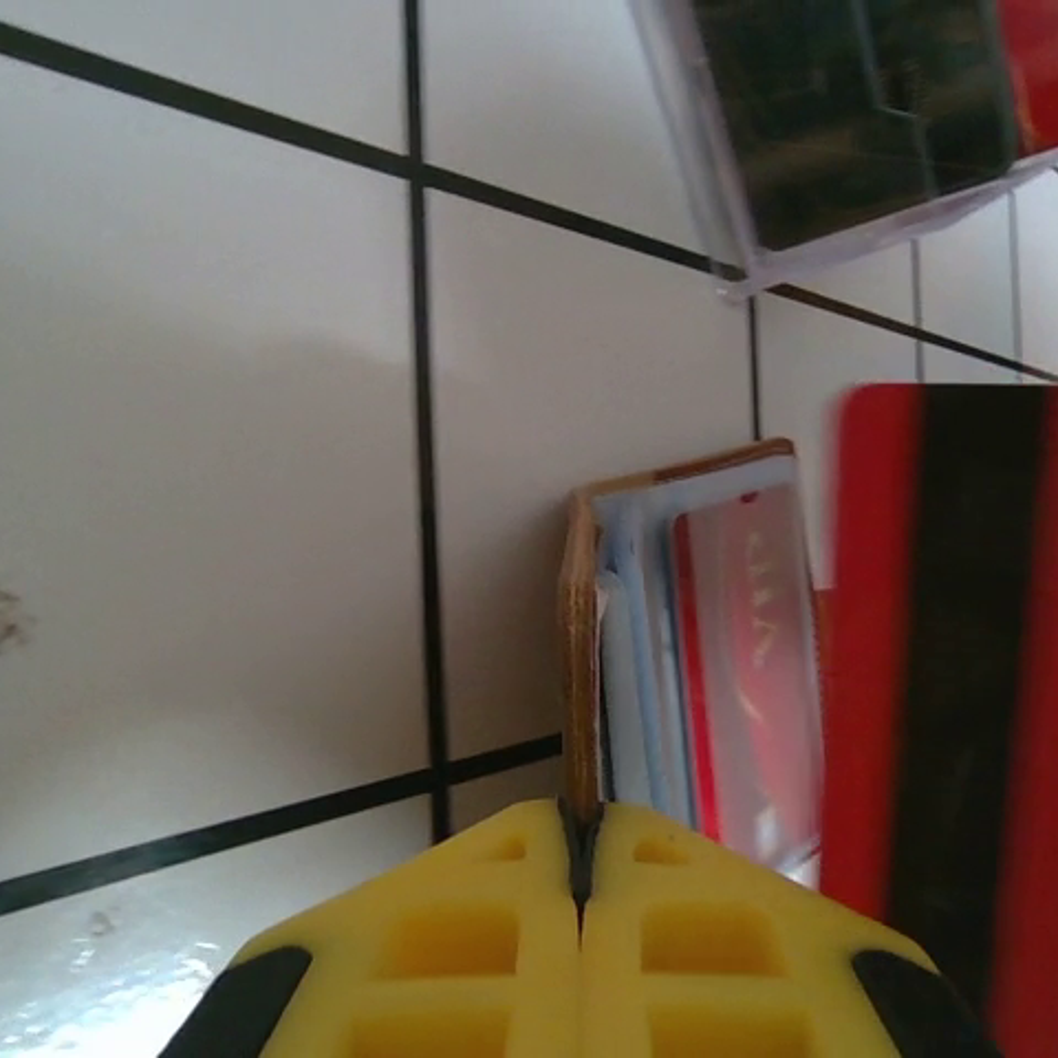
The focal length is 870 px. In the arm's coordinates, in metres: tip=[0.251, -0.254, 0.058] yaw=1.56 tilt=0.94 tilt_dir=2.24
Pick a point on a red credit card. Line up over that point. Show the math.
Red credit card: pixel (1050, 717)
Going straight down, the gripper lands at: (325, 780)
Error right in the image ≈ 0.009 m
Error up in the image ≈ 0.018 m
Image right, in the arm's axes = (cos(yaw), sin(yaw)) = (cos(1.56), sin(1.56)) = (0.011, 1.000)
Image up, in the arm's axes = (-sin(yaw), cos(yaw)) = (-1.000, 0.011)
Move = error right * image right + error up * image up = 0.009 * (0.011, 1.000) + 0.018 * (-1.000, 0.011) = (-0.018, 0.009) m
New position = tip + move = (0.251, -0.254) + (-0.018, 0.009) = (0.233, -0.245) m
Distance to move = sqrt((-0.018)^2 + 0.009^2) = 0.02012 m
Lined up to begin with (within 0.02 m)? 0.02012 >= 0.02, so no
